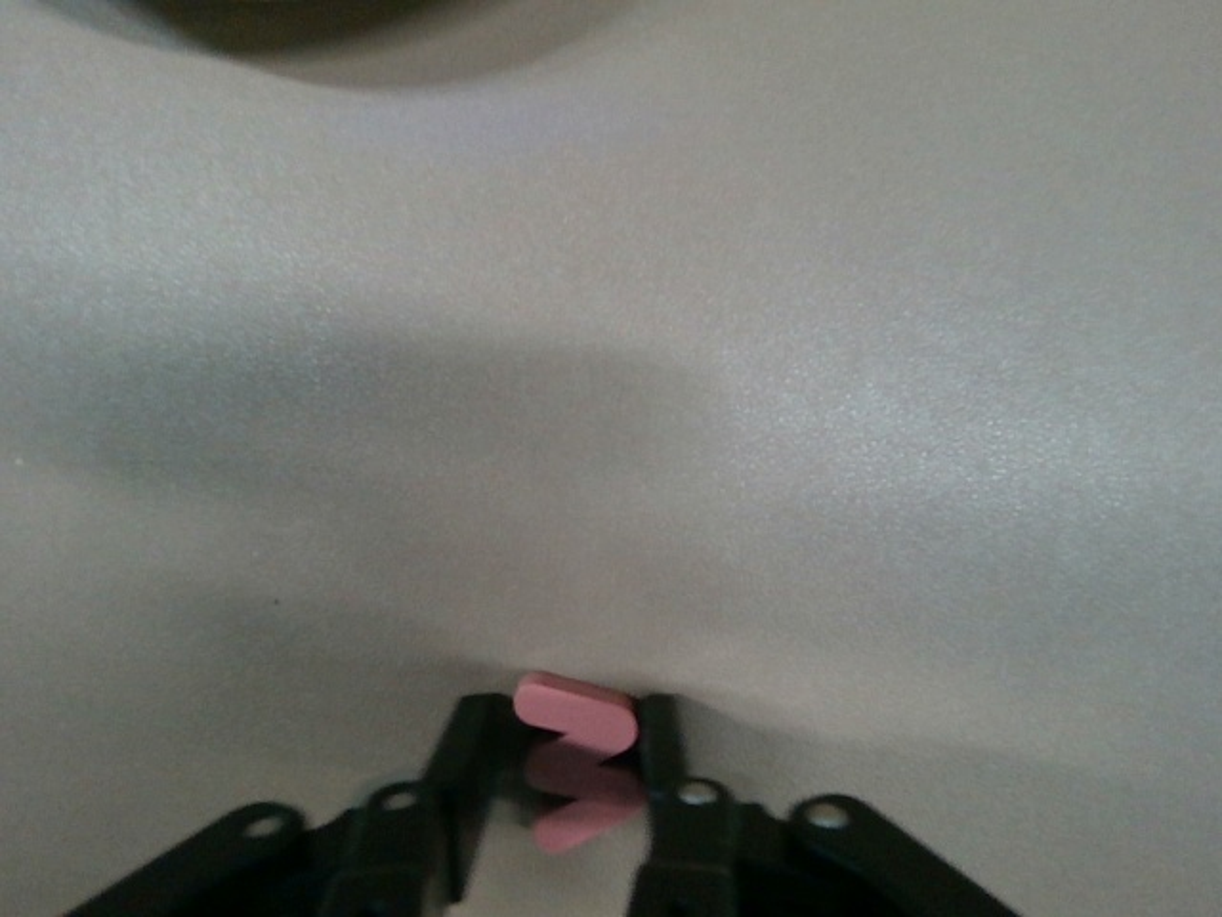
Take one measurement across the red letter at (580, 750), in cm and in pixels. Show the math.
Actual size: about 3.3 cm
Opposite edges: (570, 679), (594, 837)
Size in pixels = sqrt((594 - 570)^2 + (837 - 679)^2) = 160 px
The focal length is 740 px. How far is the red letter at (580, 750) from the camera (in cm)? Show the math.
Depth = focal length * actual size / size in pixels = 740 * 3.3 / 160 = 15.3 cm
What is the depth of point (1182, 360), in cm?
15.1
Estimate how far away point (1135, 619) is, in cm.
15.5
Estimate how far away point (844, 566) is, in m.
0.155
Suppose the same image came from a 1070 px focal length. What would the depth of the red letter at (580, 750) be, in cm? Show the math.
Depth = focal length * actual size / size in pixels = 1070 * 3.3 / 160 = 22.1 cm
